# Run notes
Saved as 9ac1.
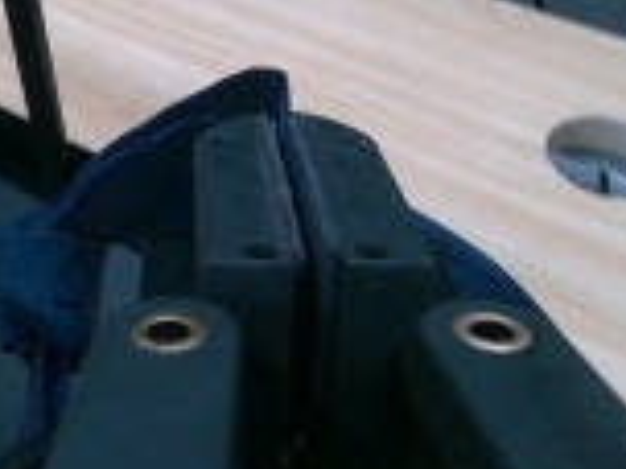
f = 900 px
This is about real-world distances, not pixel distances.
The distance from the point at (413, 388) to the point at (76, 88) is 354 mm.
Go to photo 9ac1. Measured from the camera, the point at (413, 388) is 75 mm away.
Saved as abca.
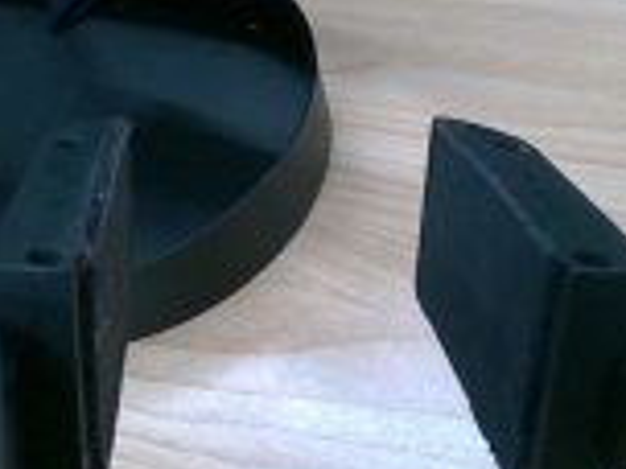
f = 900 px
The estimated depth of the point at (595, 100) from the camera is 283 mm.
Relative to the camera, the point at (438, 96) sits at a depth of 297 mm.
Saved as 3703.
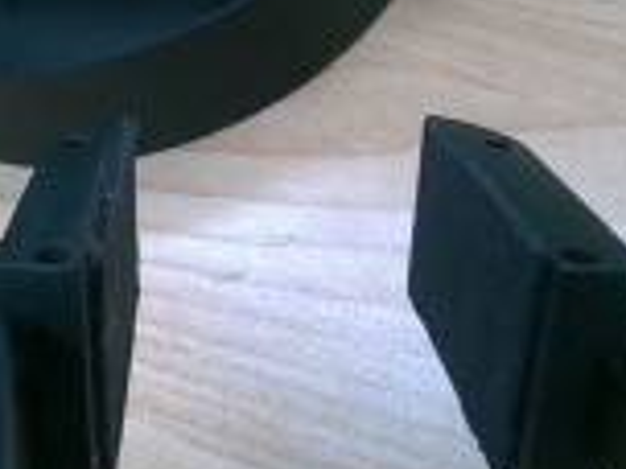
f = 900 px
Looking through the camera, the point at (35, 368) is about 74 mm away.
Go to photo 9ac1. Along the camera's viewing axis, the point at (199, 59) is 417 mm out.
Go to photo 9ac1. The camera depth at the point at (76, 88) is 399 mm.
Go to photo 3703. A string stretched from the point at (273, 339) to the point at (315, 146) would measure 42 mm.
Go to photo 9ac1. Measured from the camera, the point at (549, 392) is 68 mm away.
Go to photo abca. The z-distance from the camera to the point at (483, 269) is 90 mm.
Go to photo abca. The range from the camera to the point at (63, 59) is 340 mm.
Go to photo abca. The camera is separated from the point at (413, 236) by 262 mm.
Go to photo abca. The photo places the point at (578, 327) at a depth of 78 mm.
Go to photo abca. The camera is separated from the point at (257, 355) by 245 mm.
